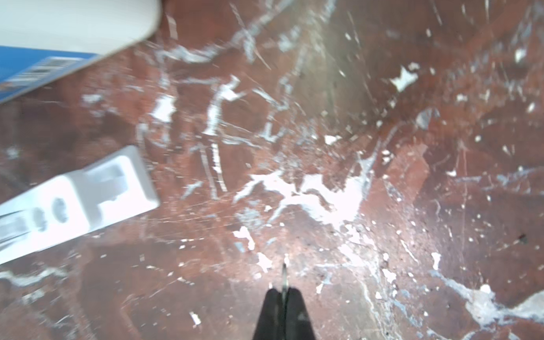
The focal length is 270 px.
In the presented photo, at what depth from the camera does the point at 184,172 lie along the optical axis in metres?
0.197

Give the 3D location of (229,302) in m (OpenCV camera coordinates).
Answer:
(-0.032, 0.093, 0.212)

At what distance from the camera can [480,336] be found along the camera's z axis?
0.525 ft

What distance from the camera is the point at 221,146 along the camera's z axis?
0.183 m

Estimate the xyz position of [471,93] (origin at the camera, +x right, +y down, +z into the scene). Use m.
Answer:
(0.103, -0.037, 0.131)

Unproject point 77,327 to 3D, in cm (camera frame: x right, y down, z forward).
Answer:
(-19.1, 14.3, 27.9)

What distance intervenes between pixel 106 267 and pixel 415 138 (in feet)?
0.873

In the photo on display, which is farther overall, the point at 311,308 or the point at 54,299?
the point at 54,299

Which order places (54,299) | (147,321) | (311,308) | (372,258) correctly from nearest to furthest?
(372,258)
(311,308)
(147,321)
(54,299)

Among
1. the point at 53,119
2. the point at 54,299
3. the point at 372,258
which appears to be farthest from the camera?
the point at 54,299

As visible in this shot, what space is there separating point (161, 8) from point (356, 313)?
0.751ft

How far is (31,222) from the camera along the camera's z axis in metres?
0.183

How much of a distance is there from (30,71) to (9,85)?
30 millimetres

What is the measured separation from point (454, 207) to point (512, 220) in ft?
0.090

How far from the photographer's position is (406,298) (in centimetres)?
16.9

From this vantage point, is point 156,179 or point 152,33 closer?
point 152,33

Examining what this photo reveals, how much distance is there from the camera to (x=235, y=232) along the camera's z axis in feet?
0.642

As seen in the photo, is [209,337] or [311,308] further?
[209,337]

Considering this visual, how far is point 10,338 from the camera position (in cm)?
32.3

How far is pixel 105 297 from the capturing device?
0.256m

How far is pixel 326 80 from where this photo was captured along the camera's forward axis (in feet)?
0.497

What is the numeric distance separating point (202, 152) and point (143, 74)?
6.8 cm

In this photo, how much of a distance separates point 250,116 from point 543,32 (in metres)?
0.154
